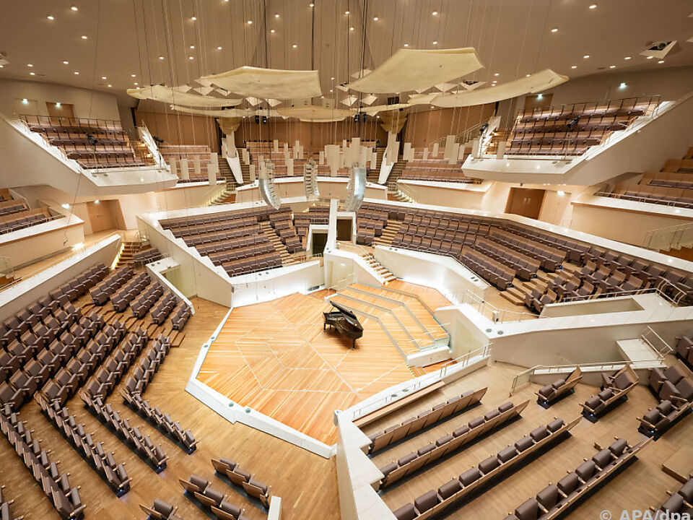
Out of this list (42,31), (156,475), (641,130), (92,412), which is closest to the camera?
(156,475)

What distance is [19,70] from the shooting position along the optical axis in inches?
363

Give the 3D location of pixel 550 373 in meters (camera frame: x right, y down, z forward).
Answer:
(3.59, 1.99, 5.49)

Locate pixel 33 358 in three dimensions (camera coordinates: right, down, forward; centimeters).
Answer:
(-579, 182, 577)

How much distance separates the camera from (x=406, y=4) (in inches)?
243

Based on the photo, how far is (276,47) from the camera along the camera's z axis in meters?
8.42

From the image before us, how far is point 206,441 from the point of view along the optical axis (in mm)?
5020

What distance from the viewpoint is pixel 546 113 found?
12.4m

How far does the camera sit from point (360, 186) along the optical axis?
5.35 m

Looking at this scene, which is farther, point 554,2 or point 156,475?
point 554,2

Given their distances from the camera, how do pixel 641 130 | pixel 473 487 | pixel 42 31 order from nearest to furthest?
pixel 473 487 → pixel 42 31 → pixel 641 130

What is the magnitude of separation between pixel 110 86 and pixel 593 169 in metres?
16.9

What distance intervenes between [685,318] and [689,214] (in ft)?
13.3

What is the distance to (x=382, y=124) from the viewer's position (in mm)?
17969

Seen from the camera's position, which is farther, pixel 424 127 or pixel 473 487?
pixel 424 127

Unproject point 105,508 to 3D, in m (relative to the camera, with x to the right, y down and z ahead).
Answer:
(-2.82, 2.91, 3.65)

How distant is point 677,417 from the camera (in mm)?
4238

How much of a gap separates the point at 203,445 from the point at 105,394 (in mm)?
2188

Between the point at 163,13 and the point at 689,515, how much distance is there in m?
10.5

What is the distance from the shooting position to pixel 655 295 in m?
6.27

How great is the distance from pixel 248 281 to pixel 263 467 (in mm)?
5873

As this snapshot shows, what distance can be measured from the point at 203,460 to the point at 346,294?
247 inches

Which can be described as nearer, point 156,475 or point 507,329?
point 156,475
